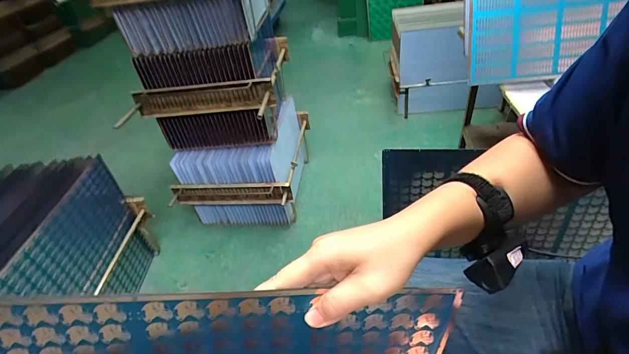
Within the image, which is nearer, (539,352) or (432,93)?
(539,352)

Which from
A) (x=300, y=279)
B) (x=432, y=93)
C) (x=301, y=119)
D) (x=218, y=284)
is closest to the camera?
(x=300, y=279)

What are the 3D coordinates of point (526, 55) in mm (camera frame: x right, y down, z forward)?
(471, -269, 771)

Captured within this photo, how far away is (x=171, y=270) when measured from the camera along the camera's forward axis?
1.16 meters

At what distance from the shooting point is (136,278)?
1.09 m

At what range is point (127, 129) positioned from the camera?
1903 millimetres

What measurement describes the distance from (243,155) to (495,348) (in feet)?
2.72

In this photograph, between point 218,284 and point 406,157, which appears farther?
point 218,284

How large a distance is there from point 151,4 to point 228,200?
1.942 ft

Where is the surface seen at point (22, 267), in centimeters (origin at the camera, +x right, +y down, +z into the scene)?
(-59.3, 18.3, 70.6)

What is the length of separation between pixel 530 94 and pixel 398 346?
719 millimetres

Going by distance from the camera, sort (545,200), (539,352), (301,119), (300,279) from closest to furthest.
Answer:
(300,279) → (545,200) → (539,352) → (301,119)

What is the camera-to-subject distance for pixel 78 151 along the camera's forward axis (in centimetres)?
183.6

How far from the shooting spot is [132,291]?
1.07 m

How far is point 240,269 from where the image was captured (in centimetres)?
109.9

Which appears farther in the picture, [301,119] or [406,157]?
[301,119]

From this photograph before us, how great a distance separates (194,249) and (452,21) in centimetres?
127.9

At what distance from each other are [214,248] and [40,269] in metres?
0.51

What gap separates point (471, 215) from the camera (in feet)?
0.98

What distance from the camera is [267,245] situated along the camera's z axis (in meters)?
1.15

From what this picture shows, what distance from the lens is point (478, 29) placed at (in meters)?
0.76

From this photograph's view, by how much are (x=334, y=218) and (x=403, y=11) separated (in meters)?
1.07

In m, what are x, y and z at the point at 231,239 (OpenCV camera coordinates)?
(-0.284, 0.216, 1.191)
